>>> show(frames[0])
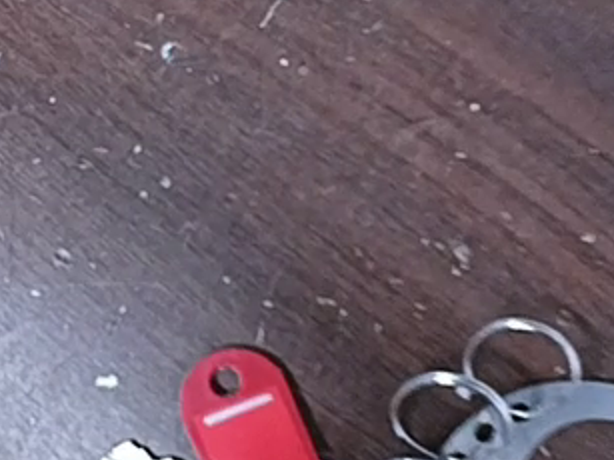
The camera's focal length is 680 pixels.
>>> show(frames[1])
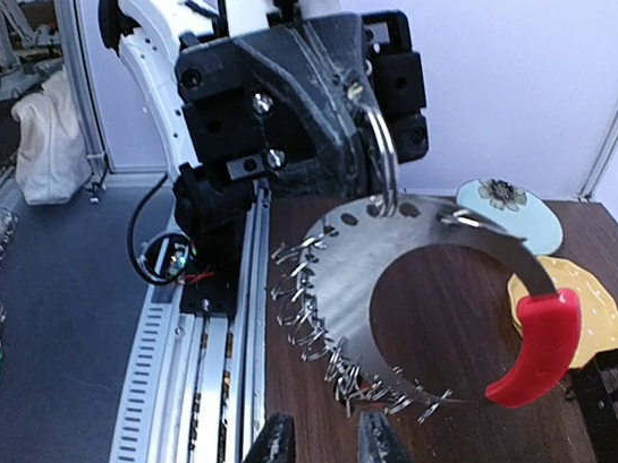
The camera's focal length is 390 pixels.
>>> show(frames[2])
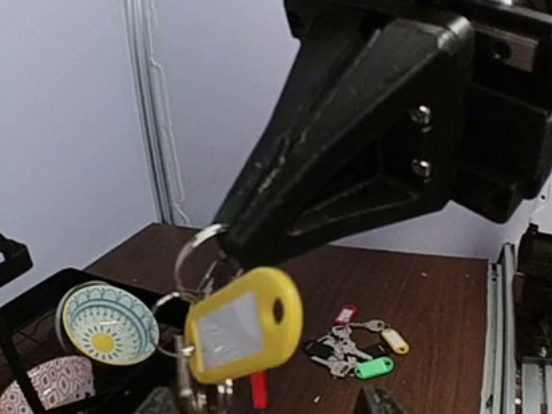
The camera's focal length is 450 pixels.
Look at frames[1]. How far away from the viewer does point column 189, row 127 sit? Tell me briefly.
Maybe 5.7 in.
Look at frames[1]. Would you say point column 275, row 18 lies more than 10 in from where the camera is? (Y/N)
N
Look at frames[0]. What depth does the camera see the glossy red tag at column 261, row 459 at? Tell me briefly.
Somewhere near 5.0 in.
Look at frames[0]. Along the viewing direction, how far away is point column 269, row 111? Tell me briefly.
5.3 in or so.
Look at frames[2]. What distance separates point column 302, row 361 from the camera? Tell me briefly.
About 21.3 in from the camera.
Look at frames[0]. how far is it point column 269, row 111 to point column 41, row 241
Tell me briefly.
About 2.1 in, straight-line.
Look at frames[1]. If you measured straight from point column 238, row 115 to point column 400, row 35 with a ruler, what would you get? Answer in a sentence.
I get 3.0 in.
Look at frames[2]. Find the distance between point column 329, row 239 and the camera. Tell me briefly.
Around 5.1 in.
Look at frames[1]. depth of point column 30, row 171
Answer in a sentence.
It's 20.4 in away.
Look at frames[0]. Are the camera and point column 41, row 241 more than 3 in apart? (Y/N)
Y
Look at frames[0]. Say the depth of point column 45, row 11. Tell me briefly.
Around 5.4 in.
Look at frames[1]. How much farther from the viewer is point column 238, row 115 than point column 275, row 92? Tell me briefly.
1.2 in farther.
